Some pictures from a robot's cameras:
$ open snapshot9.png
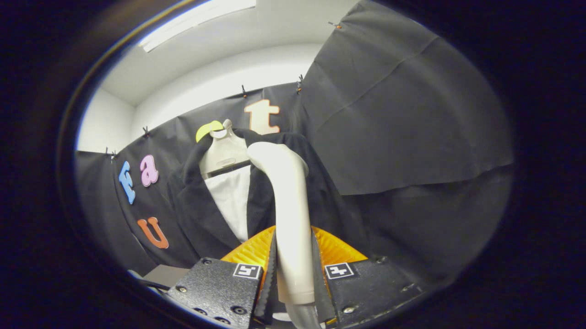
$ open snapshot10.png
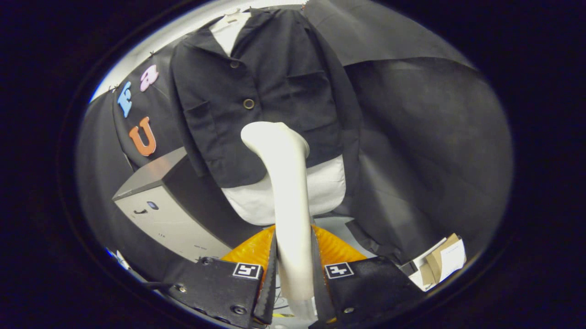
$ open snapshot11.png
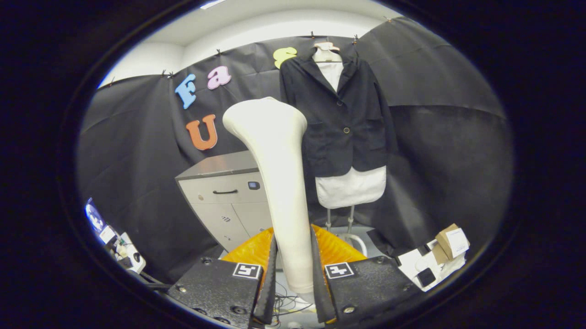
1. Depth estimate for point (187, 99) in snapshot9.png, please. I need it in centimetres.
75.0 cm
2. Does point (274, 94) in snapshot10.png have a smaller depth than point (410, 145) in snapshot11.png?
Yes
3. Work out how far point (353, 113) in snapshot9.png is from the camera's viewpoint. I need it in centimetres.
49.4 cm
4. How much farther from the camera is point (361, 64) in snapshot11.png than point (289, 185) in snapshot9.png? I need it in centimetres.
32.6 cm
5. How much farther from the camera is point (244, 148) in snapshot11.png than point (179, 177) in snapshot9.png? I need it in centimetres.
76.9 cm
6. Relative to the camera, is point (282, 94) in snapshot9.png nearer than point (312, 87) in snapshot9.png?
No
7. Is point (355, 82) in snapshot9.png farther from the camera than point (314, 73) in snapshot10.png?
Yes
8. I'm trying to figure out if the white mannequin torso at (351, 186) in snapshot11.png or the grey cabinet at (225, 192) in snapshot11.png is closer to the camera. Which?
The grey cabinet
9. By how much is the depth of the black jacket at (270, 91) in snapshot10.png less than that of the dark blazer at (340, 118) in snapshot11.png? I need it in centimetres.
25.8 cm
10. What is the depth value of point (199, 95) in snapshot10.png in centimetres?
23.8 cm
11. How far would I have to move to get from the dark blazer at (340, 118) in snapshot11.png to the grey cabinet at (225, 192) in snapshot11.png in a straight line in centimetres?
55.7 cm
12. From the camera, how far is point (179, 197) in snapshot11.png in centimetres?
88.4 cm
